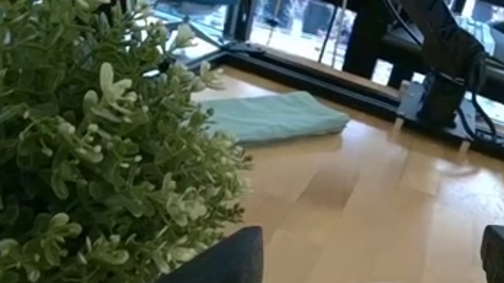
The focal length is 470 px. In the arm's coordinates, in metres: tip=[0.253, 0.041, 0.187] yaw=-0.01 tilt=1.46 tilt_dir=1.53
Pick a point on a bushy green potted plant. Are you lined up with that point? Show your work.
Bushy green potted plant: pixel (15, 134)
Going straight down, the gripper lands: below the image
Gap right in the image ≈ -0.118 m
Gap up in the image ≈ 0.066 m
Image right, in the arm's axes = (cos(yaw), sin(yaw)) = (cos(-0.01), sin(-0.01)) = (1.000, -0.010)
Image up, in the arm's axes = (-sin(yaw), cos(yaw)) = (0.010, 1.000)
Move = gap right × image right + gap up × image up = -0.118 × (1.000, -0.010) + 0.066 × (0.010, 1.000) = (-0.117, 0.067) m
Goal = tip + move = (0.253, 0.041) + (-0.117, 0.067) = (0.136, 0.108) m
Length of the move = √((-0.117)² + 0.067²) = 0.135 m
Lined up (within 0.02 m)? 0.135 ≥ 0.02, so no
